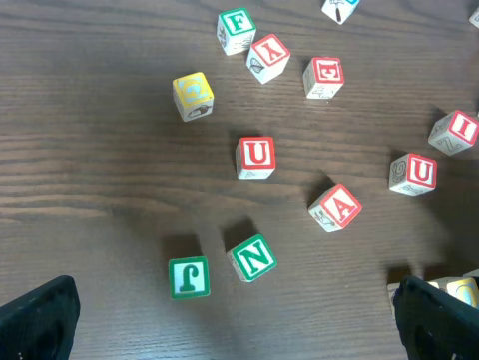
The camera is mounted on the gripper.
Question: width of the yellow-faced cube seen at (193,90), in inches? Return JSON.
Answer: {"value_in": 1.4}

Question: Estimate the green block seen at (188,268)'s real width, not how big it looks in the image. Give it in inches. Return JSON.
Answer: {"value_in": 1.2}

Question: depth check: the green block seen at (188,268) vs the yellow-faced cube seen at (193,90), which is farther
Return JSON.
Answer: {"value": "yellow-faced cube"}

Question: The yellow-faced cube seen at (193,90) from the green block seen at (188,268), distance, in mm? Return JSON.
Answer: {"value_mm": 156}

